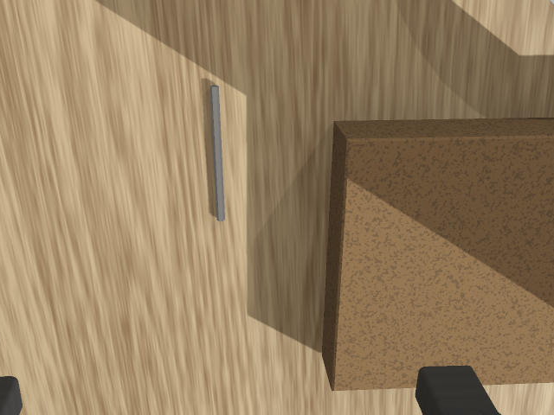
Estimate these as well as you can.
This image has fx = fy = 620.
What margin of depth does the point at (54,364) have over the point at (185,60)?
4.1 centimeters

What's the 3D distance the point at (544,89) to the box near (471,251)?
6.4 centimeters

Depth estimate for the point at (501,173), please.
20.8 centimeters

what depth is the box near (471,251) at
21.8 centimeters

